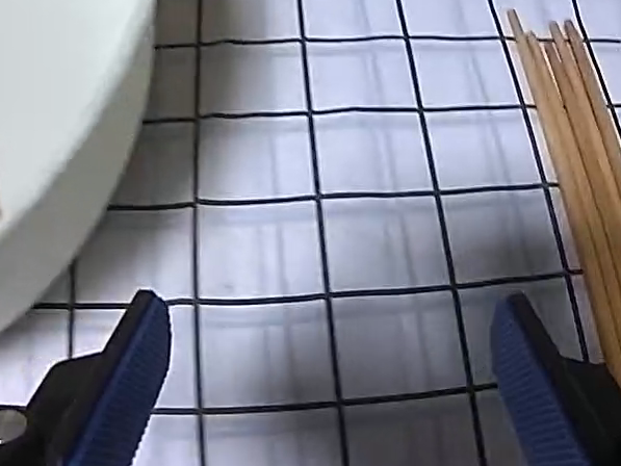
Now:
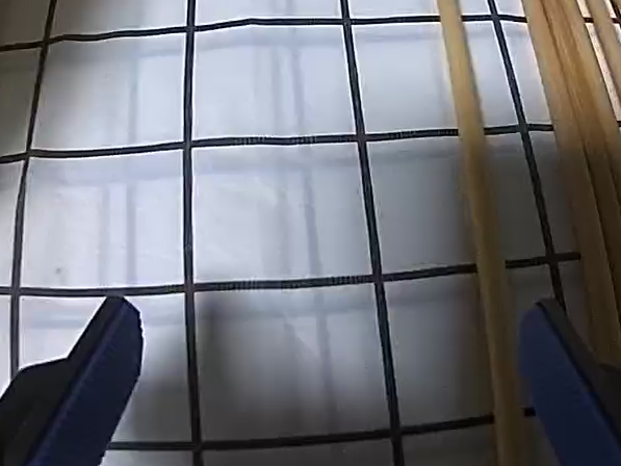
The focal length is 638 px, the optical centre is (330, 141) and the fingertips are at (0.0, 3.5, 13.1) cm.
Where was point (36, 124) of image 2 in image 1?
[199, 180]
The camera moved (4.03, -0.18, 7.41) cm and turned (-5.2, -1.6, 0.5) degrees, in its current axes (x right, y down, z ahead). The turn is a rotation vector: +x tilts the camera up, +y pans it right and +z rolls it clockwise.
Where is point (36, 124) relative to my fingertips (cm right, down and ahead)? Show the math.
Match in image 1: (199, 180)
Lens distortion: too large to triangulate
Estimated depth ~ 17.0 cm
Right of the camera ~ -8.5 cm
Down from the camera ~ -0.5 cm
From the fingertips = (right, down, depth) - fingertips = (-8.5, -0.5, 17.0) - (0.0, 3.5, 13.1) = (-8.5, -4.0, 3.9) cm
Between the fingers? no
